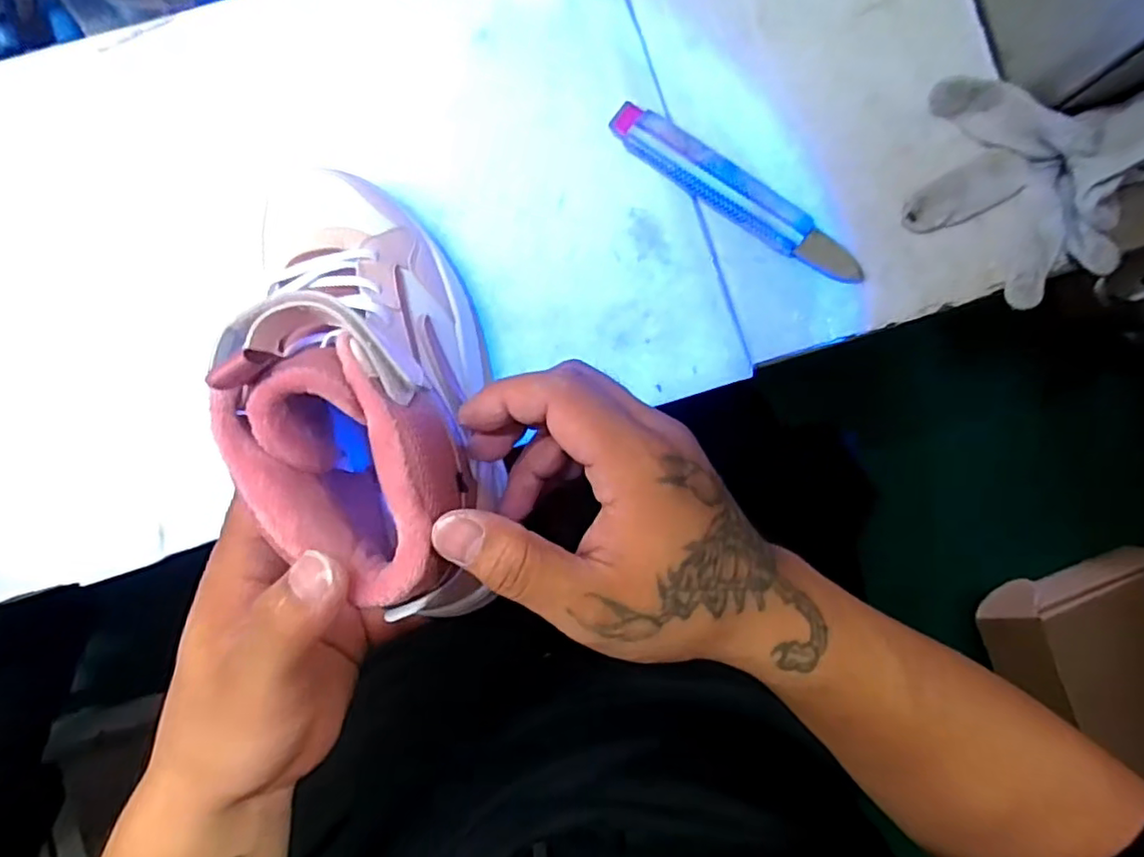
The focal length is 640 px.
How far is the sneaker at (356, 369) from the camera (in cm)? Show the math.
Edges: (325, 169), (392, 623)
True size across the view ≈ 19.7 cm
Size in pixels = √((392 - 325)² + (623 - 169)²) = 459 px
Depth = focal length × true size / size in pixels = 640 × 19.7 / 459 = 27.5 cm
